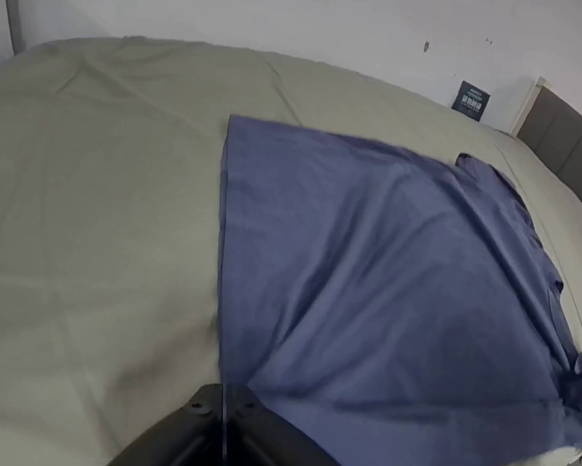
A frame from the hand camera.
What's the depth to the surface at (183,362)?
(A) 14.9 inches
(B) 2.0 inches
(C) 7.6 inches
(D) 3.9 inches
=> (C)
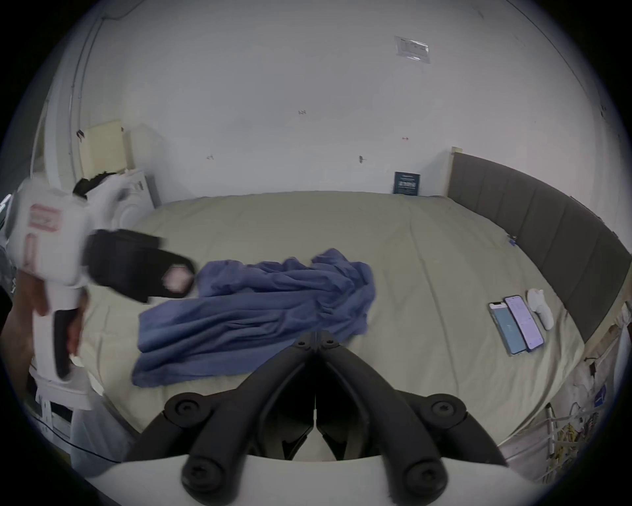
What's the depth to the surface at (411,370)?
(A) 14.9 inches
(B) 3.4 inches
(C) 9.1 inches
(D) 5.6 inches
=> (C)
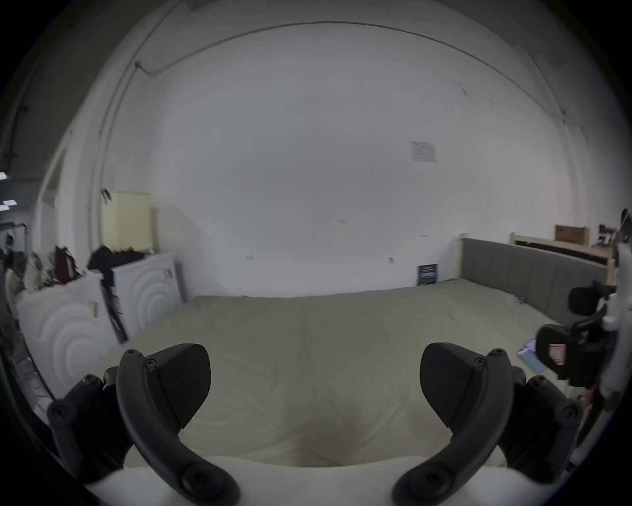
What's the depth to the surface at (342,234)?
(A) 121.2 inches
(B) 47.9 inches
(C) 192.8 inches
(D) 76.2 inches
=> (B)
